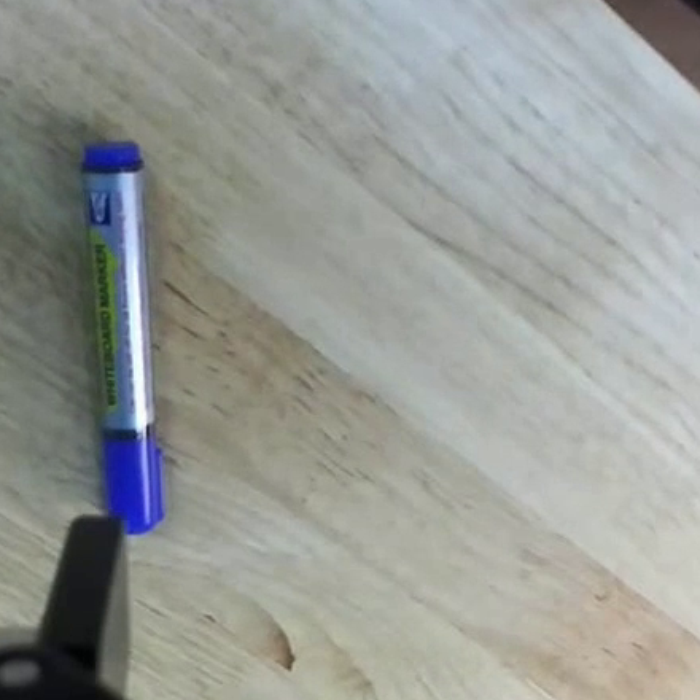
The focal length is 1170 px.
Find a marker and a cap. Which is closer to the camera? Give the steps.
Marker: at (113, 167), depth ≈ 34.8 cm
Cap: at (134, 473), depth ≈ 38.4 cm
Compare the depths: 34.8 < 38.4
Closer to the camera: marker
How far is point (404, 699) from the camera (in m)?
0.44
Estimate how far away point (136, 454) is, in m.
0.38
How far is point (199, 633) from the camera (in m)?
0.42
